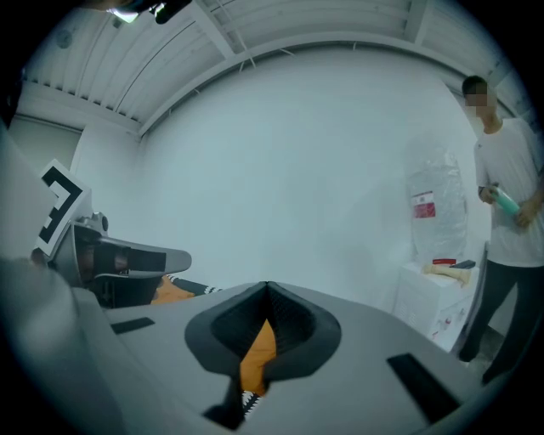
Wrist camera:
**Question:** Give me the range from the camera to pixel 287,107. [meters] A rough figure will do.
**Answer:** 0.68 meters

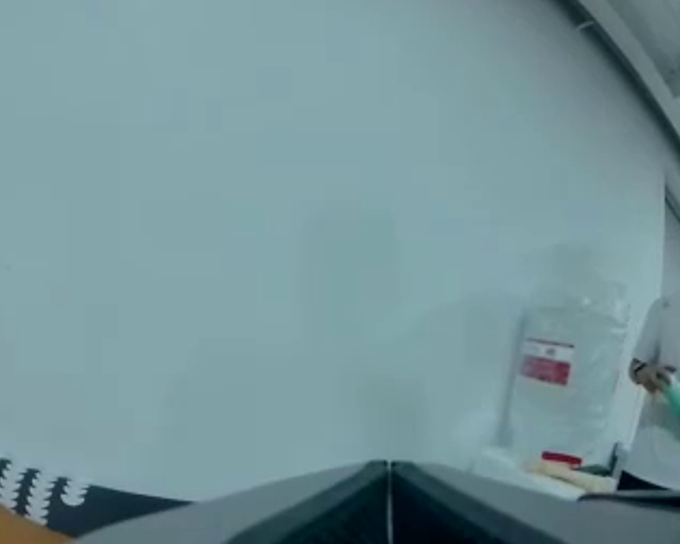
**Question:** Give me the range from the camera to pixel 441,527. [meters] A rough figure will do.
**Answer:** 0.07 meters

